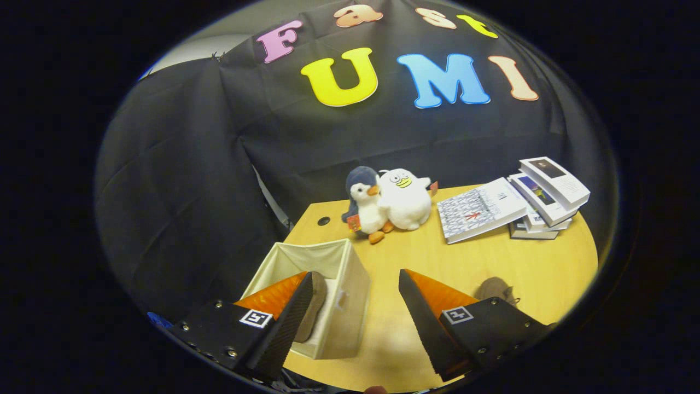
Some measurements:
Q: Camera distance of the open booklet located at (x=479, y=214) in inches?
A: about 15.4 inches
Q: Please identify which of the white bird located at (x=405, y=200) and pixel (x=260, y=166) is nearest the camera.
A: the white bird located at (x=405, y=200)
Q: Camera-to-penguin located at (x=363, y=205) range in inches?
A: about 19.5 inches
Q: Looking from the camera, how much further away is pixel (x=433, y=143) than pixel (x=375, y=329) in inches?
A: about 14.7 inches
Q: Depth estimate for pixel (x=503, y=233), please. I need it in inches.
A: about 14.1 inches
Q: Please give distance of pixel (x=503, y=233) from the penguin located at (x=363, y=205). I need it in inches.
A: about 16.3 inches
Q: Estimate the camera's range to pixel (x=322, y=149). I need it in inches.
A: about 30.9 inches
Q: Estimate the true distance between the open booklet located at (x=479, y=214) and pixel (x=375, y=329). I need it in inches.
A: about 16.0 inches
